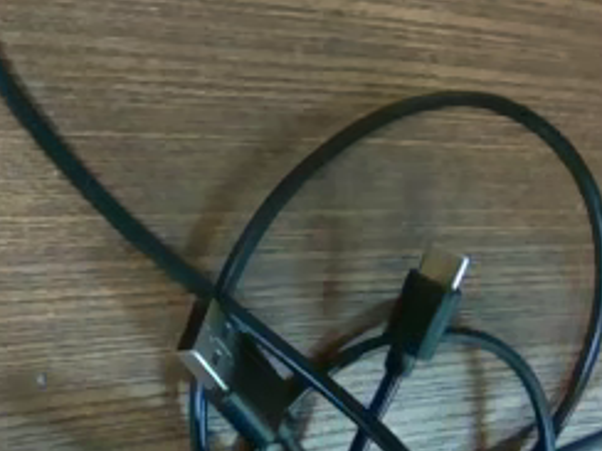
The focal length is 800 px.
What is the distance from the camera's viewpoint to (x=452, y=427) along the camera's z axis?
7.71 inches

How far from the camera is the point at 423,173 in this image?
180 millimetres

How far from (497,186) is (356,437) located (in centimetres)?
6.5

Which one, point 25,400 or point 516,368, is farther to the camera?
point 516,368

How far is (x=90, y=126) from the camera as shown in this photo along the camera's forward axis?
137 millimetres

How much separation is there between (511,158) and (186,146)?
0.082m

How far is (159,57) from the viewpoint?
14.3cm

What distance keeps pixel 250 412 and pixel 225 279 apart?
27 millimetres

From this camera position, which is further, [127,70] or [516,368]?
[516,368]

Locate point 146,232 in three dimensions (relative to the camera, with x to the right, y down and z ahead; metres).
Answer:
(-0.028, 0.001, 0.144)

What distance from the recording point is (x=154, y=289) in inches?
5.86

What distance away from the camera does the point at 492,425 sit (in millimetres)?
203

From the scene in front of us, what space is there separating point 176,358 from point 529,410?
9.9 cm

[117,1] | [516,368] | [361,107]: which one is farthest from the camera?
[516,368]

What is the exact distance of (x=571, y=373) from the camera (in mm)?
215

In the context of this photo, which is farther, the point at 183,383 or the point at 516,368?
the point at 516,368

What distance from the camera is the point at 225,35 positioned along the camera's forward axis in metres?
0.149

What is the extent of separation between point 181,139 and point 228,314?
0.114 ft

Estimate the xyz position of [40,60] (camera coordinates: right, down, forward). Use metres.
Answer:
(-0.044, -0.028, 0.131)

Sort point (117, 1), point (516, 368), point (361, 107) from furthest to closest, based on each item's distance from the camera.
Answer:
1. point (516, 368)
2. point (361, 107)
3. point (117, 1)

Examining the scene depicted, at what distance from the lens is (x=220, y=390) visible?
154 mm

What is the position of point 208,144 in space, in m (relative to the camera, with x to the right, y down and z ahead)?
(-0.018, -0.015, 0.151)
